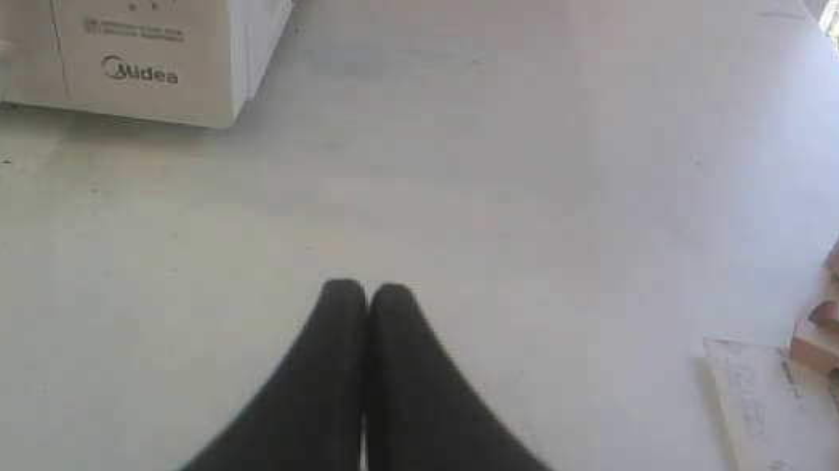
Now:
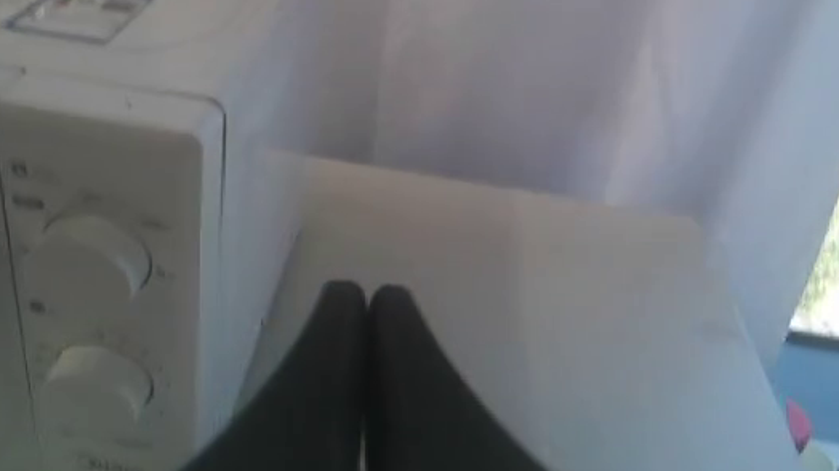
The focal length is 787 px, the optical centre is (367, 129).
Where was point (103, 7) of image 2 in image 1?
out of view
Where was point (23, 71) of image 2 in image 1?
out of view
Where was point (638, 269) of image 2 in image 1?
out of view
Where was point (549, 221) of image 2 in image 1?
out of view
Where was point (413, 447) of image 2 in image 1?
on the gripper
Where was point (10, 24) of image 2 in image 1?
out of view
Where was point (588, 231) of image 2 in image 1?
out of view
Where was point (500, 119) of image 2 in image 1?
out of view
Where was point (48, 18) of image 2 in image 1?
out of view
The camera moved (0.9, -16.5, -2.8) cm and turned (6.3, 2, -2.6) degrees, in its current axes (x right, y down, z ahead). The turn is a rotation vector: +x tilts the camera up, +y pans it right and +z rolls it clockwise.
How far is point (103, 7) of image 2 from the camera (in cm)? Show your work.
In image 1: out of view, so can't triangulate
Depth by eye ≈ 37.0 cm
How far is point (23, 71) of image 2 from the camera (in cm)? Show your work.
In image 1: out of view, so can't triangulate
Depth by eye ≈ 31.3 cm
